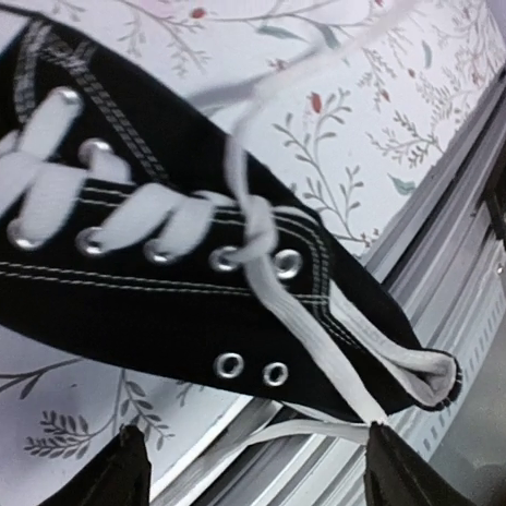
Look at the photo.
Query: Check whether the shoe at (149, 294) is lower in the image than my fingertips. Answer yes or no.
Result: no
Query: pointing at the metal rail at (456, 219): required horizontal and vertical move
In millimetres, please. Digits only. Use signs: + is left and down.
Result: [-145, -7]
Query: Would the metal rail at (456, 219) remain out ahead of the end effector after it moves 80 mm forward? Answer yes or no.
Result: yes
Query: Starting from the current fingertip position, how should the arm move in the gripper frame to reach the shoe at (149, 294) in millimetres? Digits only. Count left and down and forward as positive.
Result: [+27, -40, +15]
